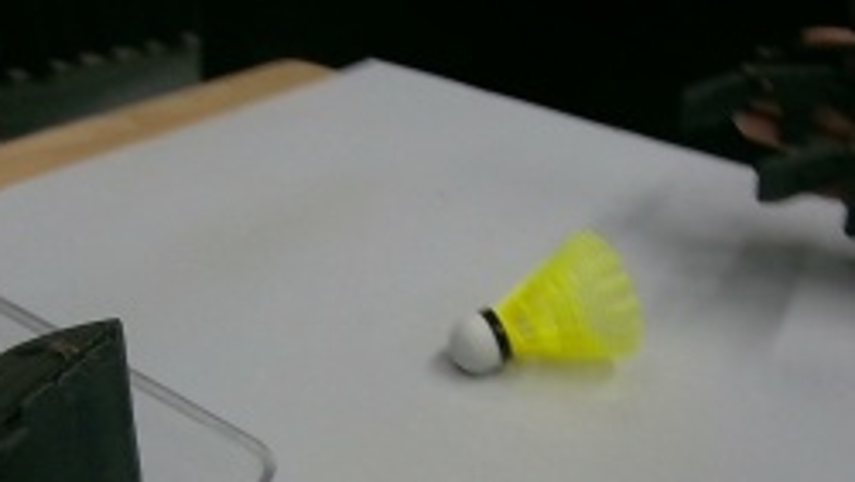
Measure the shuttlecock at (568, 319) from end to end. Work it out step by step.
Real span ≈ 7.5 cm
Edges: (501, 371), (629, 274)
Span in the image = sqrt((629 - 501)^2 + (371 - 274)^2) = 161 px
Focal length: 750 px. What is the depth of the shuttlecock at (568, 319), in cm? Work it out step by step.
Depth = focal length * real span / span in the image = 750 * 7.5 / 161 = 34.9 cm
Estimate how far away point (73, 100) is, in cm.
199.5
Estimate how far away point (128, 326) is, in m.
0.341
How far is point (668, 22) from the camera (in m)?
0.765
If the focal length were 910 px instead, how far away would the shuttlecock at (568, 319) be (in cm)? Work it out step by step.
Depth = focal length * real span / span in the image = 910 * 7.5 / 161 = 42.4 cm
